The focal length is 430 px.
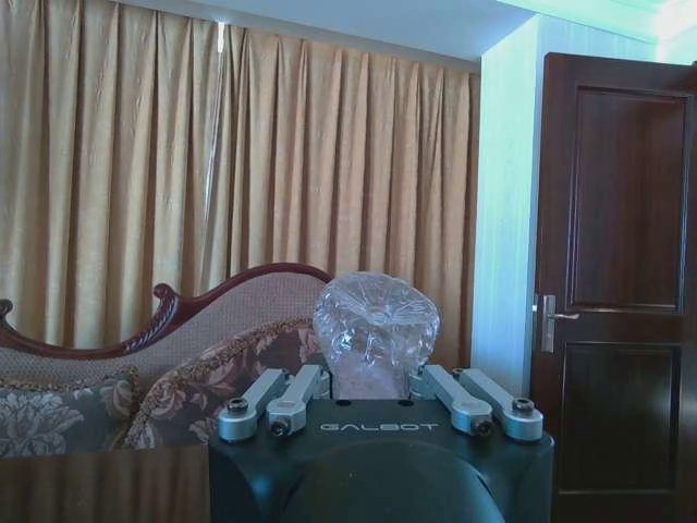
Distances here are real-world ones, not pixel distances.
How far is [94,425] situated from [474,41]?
2378mm

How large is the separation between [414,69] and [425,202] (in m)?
0.825

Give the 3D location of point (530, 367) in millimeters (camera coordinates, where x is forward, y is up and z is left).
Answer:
(1790, -437, -789)

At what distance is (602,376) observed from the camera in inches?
69.96

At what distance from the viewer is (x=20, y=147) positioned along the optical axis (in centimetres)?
201.3

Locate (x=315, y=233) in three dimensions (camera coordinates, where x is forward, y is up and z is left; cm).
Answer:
(246.7, 17.7, 16.5)

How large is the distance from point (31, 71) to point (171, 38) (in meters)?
0.674

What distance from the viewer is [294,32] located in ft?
7.689

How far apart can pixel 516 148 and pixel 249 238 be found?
1.432 m

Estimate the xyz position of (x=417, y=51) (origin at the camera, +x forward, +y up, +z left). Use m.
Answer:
(2.507, 1.258, -0.436)

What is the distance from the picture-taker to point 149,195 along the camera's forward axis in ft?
7.182

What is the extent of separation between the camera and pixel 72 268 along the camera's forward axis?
2.091m

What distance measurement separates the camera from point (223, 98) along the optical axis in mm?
2277

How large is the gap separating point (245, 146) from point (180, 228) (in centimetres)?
57.6

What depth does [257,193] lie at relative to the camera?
2.360 metres

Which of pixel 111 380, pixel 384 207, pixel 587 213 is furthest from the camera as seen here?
pixel 384 207

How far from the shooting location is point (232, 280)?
1815 millimetres

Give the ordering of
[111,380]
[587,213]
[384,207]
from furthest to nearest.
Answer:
[384,207] > [587,213] > [111,380]

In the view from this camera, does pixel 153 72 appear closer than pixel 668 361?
No

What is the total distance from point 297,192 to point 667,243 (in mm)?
1785

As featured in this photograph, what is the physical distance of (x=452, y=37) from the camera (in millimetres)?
2146

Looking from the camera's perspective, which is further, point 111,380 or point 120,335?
point 120,335

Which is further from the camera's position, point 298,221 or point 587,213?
point 298,221
